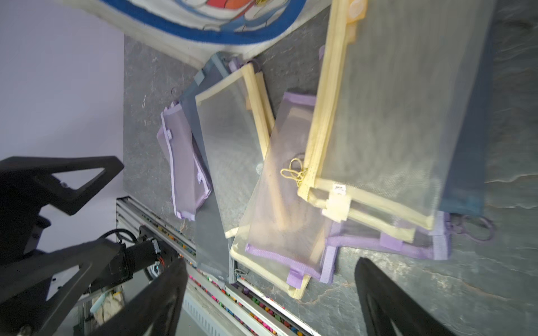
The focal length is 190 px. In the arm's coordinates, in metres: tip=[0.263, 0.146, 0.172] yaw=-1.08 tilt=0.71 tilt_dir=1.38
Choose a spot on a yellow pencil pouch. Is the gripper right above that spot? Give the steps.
Yellow pencil pouch: pixel (378, 116)
Where the gripper would land: (337, 211)
Gap right in the image ~ 0.036 m
Gap up in the image ~ 0.090 m
Image right, in the arm's axes = (cos(yaw), sin(yaw)) = (cos(-1.08), sin(-1.08)) = (0.471, -0.882)
Image up, in the arm's axes = (-sin(yaw), cos(yaw)) = (0.882, 0.471)
Move = gap right * image right + gap up * image up = 0.036 * (0.471, -0.882) + 0.090 * (0.882, 0.471) = (0.096, 0.011) m
Target = tip + move = (0.263, 0.146) + (0.096, 0.011) = (0.359, 0.157) m
Distance to move = sqrt(0.096**2 + 0.011**2) = 0.097 m
Lined up (within 0.02 m)? 0.097 >= 0.02, so no
